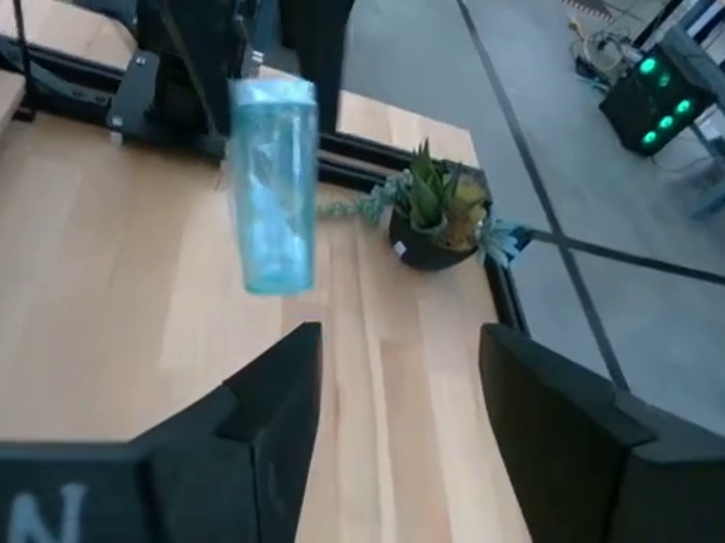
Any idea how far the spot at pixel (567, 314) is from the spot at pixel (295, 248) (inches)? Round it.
83 inches
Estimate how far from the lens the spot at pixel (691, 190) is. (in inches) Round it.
131 inches
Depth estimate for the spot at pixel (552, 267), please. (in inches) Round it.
87 inches
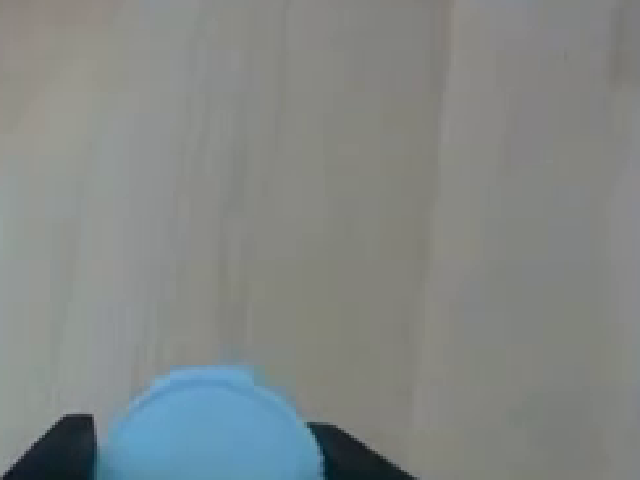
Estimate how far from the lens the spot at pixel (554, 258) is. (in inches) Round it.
10 inches
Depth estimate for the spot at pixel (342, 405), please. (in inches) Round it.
9 inches
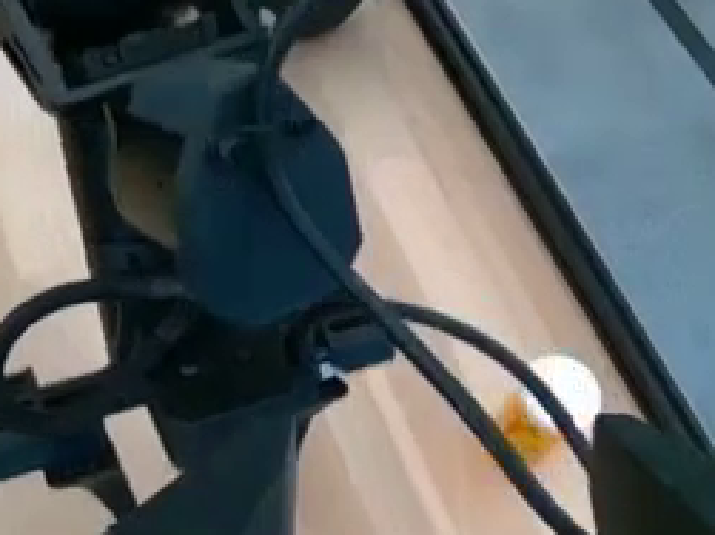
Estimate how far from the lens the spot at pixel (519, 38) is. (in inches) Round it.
84 inches
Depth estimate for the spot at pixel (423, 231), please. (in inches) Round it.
24 inches
